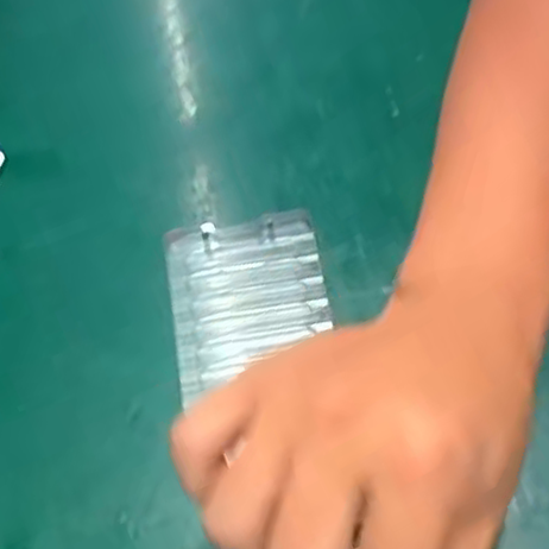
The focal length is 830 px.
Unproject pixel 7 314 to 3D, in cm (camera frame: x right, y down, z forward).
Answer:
(-12.2, 1.9, 38.7)

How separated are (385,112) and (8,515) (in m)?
0.268

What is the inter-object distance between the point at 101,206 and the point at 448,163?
179 mm

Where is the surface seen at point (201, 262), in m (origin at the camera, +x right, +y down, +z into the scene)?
(-0.033, -0.005, 0.389)

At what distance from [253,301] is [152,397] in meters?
0.061

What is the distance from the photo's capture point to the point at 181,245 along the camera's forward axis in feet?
1.299

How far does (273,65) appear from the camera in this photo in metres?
0.475

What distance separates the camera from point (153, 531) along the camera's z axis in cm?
32.6

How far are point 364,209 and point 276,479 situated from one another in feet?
0.641

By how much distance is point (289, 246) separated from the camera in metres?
0.386

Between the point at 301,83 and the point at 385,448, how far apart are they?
27.9 cm

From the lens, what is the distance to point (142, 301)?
15.17 inches

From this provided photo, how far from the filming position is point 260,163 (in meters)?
0.428

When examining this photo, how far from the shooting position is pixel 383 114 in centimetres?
44.3

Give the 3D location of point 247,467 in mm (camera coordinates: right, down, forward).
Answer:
(-8, 58, 246)

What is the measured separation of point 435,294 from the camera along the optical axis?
0.291 m

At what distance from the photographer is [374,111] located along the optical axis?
0.445 metres

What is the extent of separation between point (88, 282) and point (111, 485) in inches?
4.10
